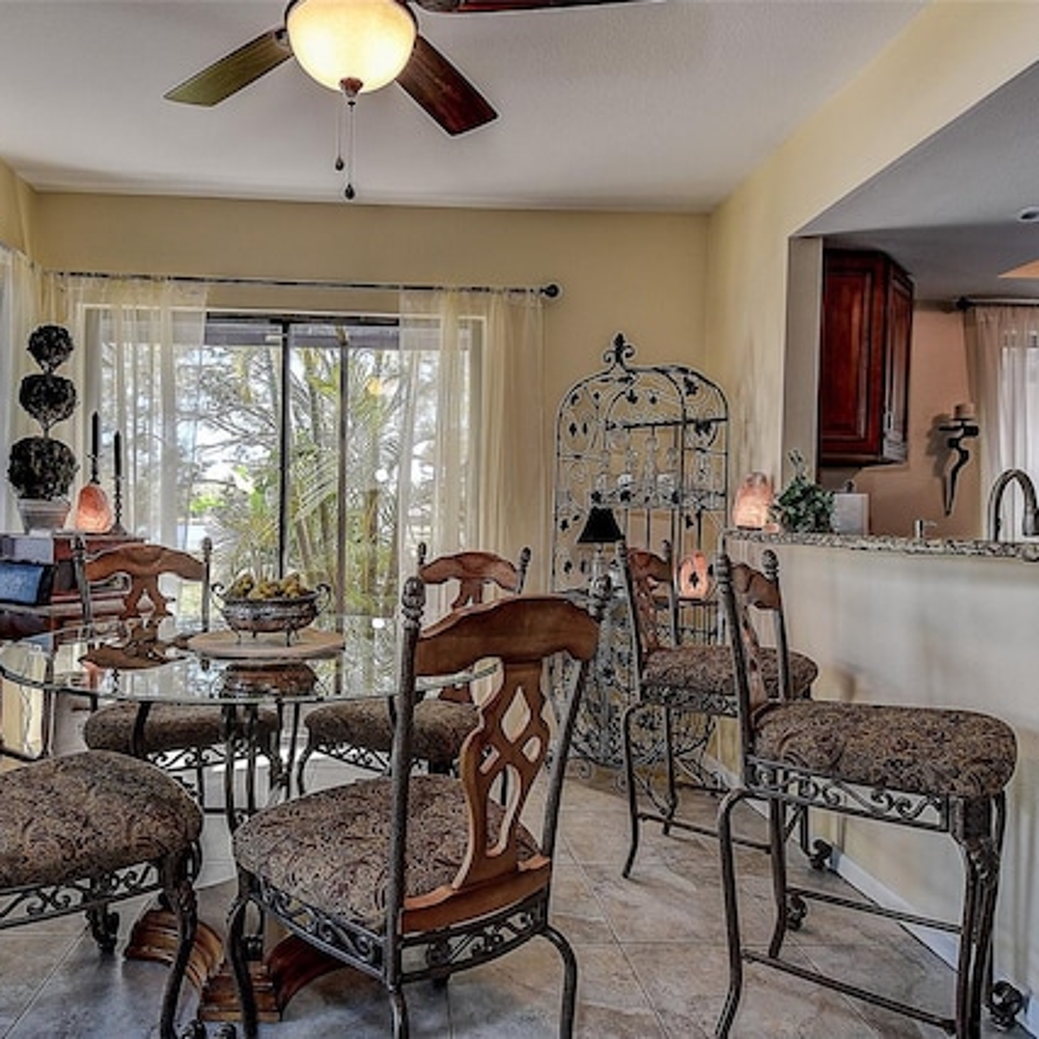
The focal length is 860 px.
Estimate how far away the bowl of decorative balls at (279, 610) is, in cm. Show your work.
Endpoints: (214, 590), (328, 592)
Actual size: about 29.2 cm
Apparent size = sqrt((328 - 214)^2 + (592 - 590)^2) = 114 px
Depth = focal length * actual size / apparent size = 860 * 29.2 / 114 = 220.3 cm
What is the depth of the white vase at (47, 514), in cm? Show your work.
Endpoints: (17, 508), (71, 509)
Actual size: about 21.8 cm
Apparent size = sqrt((71 - 17)^2 + (509 - 508)^2) = 54 px
Depth = focal length * actual size / apparent size = 860 * 21.8 / 54 = 347.2 cm
